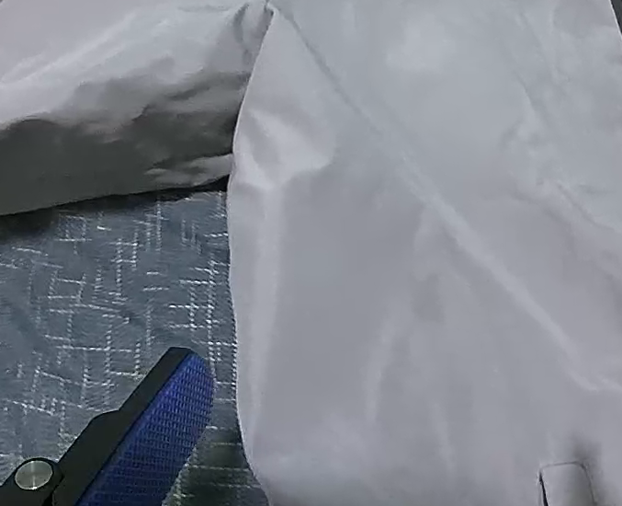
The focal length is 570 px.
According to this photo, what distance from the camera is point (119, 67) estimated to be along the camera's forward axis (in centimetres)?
16.4

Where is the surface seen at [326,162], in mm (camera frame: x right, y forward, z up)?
(5, 178, 28)

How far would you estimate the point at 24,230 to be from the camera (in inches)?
7.25

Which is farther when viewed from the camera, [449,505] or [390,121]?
[390,121]

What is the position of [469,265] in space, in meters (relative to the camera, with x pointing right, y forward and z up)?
(0.051, 0.178, -0.004)

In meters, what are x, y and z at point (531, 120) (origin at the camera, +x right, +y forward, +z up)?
(0.091, 0.218, 0.055)

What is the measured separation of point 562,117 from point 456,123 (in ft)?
0.180

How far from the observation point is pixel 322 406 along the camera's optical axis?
0.142 meters

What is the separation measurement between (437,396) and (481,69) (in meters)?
0.145

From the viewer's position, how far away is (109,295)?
17.6 centimetres

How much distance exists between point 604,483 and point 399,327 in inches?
3.12

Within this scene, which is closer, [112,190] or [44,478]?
[44,478]

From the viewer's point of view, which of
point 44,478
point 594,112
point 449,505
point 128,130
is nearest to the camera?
point 44,478

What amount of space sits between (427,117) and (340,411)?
0.116 metres

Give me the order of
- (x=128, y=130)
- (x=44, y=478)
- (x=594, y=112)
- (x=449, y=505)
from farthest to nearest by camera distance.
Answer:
(x=594, y=112), (x=128, y=130), (x=449, y=505), (x=44, y=478)

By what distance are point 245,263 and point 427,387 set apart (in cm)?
6.1

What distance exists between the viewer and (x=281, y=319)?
0.492 feet

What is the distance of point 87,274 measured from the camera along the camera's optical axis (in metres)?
0.179

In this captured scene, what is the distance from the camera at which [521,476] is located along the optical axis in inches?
5.73

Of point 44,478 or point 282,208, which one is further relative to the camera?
point 282,208

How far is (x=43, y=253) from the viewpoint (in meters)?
0.181

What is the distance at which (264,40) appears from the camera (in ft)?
0.616

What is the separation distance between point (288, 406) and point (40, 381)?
80 mm
